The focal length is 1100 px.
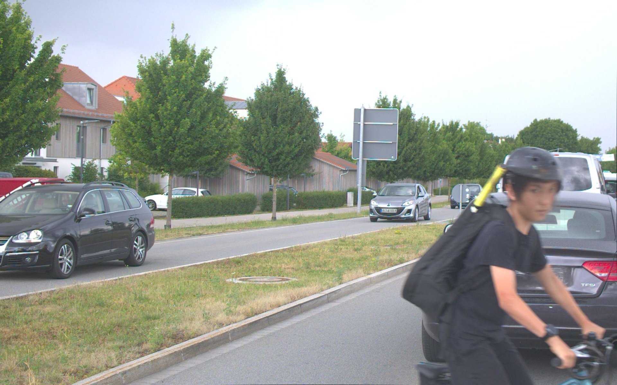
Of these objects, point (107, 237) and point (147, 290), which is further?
point (107, 237)

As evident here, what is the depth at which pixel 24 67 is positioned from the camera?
2688 centimetres

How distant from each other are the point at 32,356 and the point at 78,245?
776cm

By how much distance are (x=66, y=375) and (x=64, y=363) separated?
0.99 ft

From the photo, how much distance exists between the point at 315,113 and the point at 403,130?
37.5 ft

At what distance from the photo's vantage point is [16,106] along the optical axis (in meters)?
26.3

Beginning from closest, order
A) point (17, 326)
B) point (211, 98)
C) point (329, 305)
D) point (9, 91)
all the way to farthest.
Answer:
1. point (17, 326)
2. point (329, 305)
3. point (9, 91)
4. point (211, 98)

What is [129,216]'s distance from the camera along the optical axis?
60.6 ft

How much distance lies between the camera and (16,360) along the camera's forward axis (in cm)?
858

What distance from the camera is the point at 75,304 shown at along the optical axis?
12.1m

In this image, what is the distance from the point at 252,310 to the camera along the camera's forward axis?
452 inches

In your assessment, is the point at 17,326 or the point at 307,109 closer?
the point at 17,326

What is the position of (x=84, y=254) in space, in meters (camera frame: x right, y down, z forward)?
(-3.35, 1.00, 16.61)

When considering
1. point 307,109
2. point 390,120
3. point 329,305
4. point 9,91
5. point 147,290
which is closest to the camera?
point 329,305

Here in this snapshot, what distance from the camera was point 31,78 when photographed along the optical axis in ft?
87.6

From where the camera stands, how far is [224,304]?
489 inches

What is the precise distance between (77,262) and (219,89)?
22.3m

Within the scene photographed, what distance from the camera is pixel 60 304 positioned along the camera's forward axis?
1219 centimetres

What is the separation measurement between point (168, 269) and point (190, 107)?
20.6 metres

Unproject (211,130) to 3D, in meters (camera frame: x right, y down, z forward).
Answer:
(-3.29, -2.01, 38.21)

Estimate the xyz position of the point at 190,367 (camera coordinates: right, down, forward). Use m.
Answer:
(-0.95, 1.45, 8.96)

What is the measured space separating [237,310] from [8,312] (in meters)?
2.37

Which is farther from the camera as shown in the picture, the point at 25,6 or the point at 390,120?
the point at 390,120
